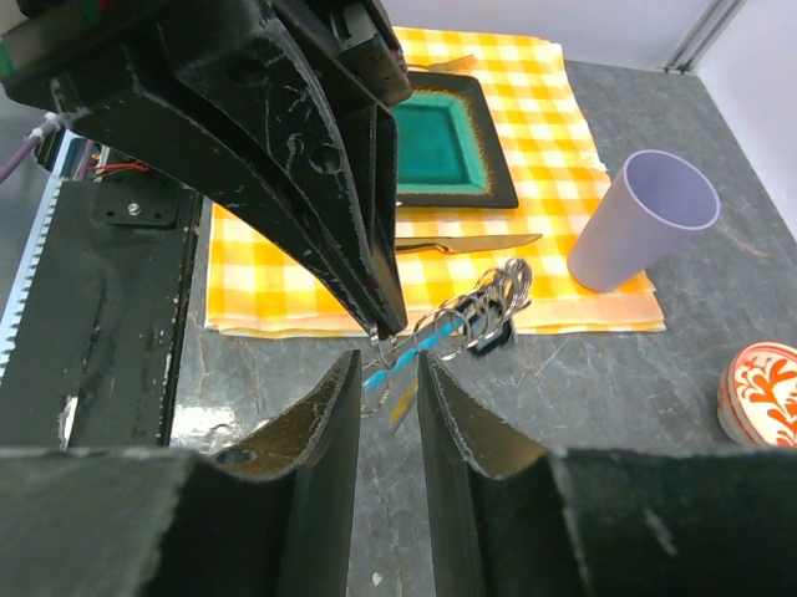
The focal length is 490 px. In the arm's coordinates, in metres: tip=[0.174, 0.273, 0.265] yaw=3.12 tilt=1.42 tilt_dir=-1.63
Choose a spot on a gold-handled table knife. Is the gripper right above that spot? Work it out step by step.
Gold-handled table knife: pixel (452, 245)
Going straight down, the gripper lands at: (325, 500)
Error right in the picture ~ 0.110 m
Error up in the picture ~ 0.240 m
Picture right, in the arm's axes = (cos(yaw), sin(yaw)) = (cos(3.12), sin(3.12)) = (-1.000, 0.022)
Picture up, in the arm's axes = (-sin(yaw), cos(yaw)) = (-0.022, -1.000)
Move = error right * picture right + error up * picture up = 0.110 * (-1.000, 0.022) + 0.240 * (-0.022, -1.000) = (-0.115, -0.238) m
Goal = tip + move = (0.174, 0.273) + (-0.115, -0.238) = (0.059, 0.035) m
Length of the move = sqrt((-0.115)**2 + (-0.238)**2) = 0.264 m
Lined up (within 0.02 m)? 0.264 >= 0.02, so no
